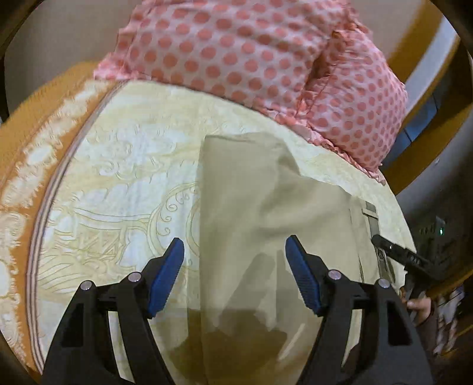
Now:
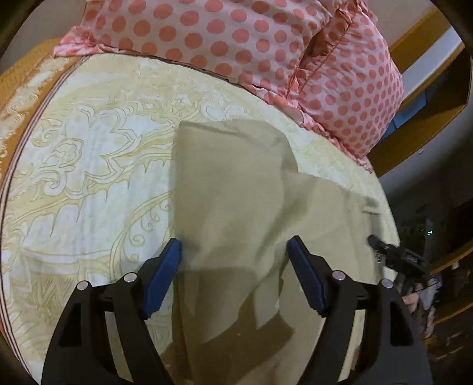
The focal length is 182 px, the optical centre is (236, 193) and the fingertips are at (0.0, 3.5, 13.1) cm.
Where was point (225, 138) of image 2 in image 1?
[239, 145]
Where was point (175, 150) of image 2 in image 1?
[202, 154]
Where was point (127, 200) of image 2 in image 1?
[166, 184]
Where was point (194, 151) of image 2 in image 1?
[215, 154]
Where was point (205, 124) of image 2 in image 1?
[224, 136]
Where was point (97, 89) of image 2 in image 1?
[138, 108]
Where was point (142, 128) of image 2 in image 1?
[177, 139]
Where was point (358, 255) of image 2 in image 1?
[360, 255]
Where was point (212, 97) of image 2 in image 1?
[230, 119]
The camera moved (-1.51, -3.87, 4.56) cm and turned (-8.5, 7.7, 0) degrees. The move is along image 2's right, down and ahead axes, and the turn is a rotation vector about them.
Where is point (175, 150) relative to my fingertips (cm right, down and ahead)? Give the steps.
Same point in image 1: (202, 154)
Lens distortion: small
With the camera's turn undone = (202, 154) rotated by (8.5, -7.7, 0) degrees = (174, 123)
Shift in y = 123 - 150 = -27 px
Pixels from centre = 123 - 193 = -70 px
Depth = (focal length × move down - pixels from centre × move ahead) / shift = (182 × (-3.87) - (-70) × 4.56) / (-27) = (-704.34 - (-319.2)) / (-27) = -385.14 / (-27) = 14.3 cm
Right of the camera ≈ -5.0 cm
Down from the camera ≈ -3.6 cm
From the fingertips = (right, down, depth) - fingertips = (-5.0, -3.6, 14.3) - (0.0, 3.5, 13.1) = (-5.0, -7.1, 1.2) cm
Is that point where the fingertips would close? no
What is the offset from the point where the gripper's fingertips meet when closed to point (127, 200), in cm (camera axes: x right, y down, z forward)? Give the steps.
Same point in image 1: (166, 184)
Lens distortion: noticeable, but triangulation still works here
With the camera's turn undone = (166, 184) rotated by (8.5, -7.7, 0) degrees = (134, 155)
Shift in y = 155 - 200 = -45 px
Pixels from centre = 155 - 193 = -38 px
Depth = (focal length × move down - pixels from centre × move ahead) / shift = (182 × (-3.87) - (-38) × 4.56) / (-45) = (-704.34 - (-173.28)) / (-45) = -531.06 / (-45) = 11.8 cm
Right of the camera ≈ -8.1 cm
Down from the camera ≈ 0.5 cm
From the fingertips = (right, down, depth) - fingertips = (-8.1, 0.5, 11.8) - (0.0, 3.5, 13.1) = (-8.1, -3.0, -1.3) cm
Is that point where the fingertips would close? no
